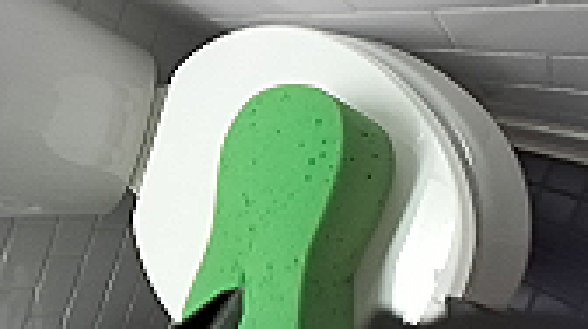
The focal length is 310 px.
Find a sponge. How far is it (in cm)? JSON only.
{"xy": [299, 201], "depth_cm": 18.0}
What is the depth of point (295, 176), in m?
0.18
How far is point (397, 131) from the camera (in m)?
0.21
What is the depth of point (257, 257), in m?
0.20
